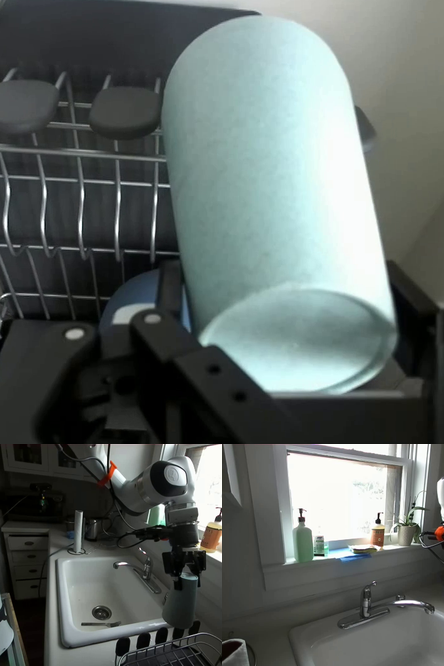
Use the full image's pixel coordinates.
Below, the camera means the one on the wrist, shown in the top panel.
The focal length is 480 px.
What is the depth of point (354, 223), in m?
0.139
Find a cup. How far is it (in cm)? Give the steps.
Pixel: (266, 163)
Endpoints: (175, 226), (370, 191)
Size in the image = √((370 - 175)² + (226 - 191)²) = 198 px
Actual size ≈ 6.3 cm
Distance = focal length · actual size / size in the image = 480 · 6.3 / 198 = 15.3 cm
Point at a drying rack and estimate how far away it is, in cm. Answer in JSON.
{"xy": [108, 32], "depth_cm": 33.6}
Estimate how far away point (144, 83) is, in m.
0.356
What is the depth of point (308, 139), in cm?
14.7
